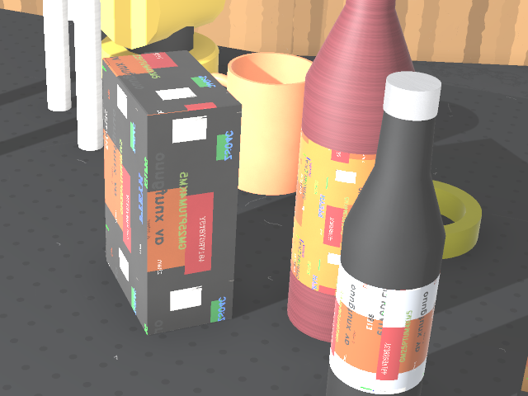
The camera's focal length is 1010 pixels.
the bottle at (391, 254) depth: 570 millimetres.
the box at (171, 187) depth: 675 millimetres.
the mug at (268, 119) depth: 890 millimetres.
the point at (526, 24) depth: 3661 millimetres.
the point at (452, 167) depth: 998 millimetres.
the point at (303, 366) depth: 701 millimetres.
